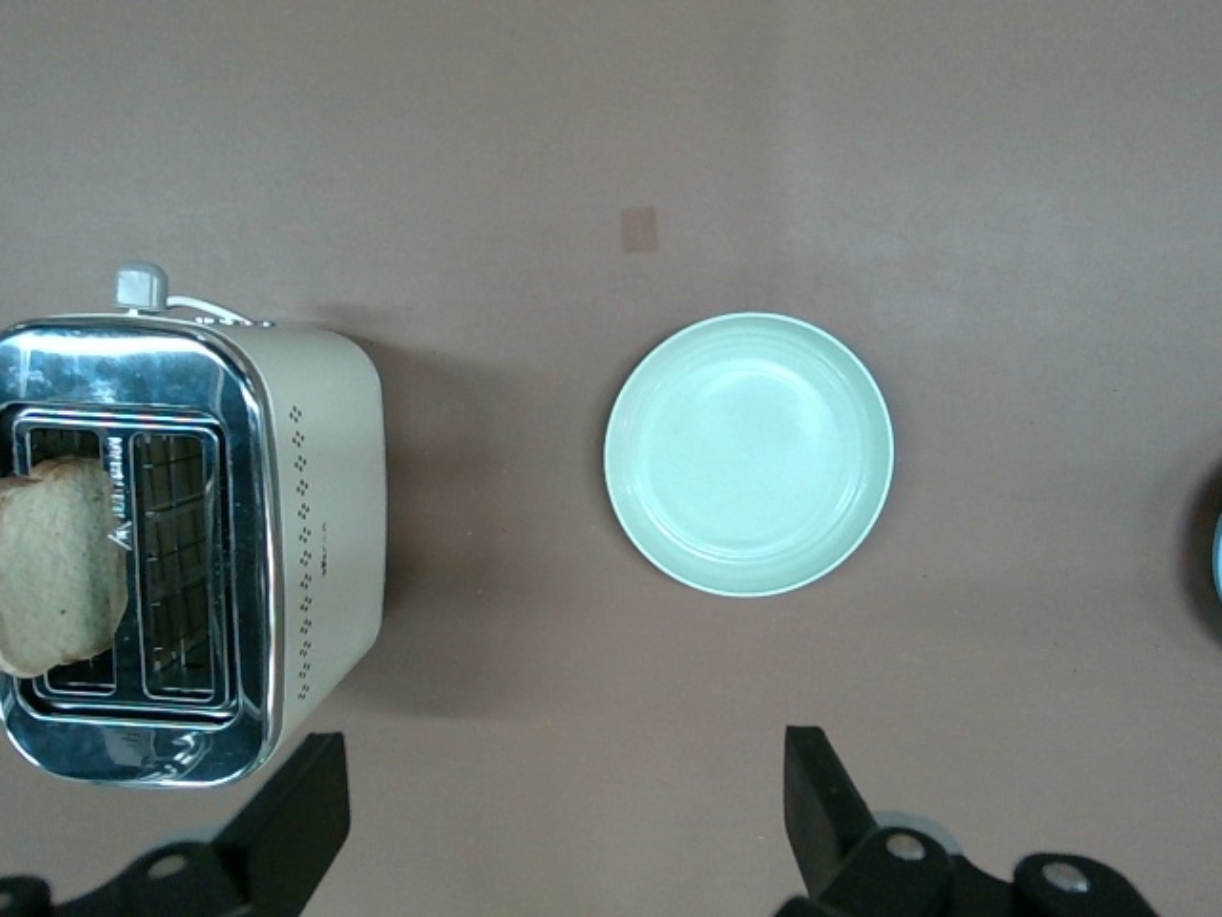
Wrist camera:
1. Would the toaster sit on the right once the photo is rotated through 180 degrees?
Yes.
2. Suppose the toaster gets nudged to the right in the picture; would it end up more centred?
Yes.
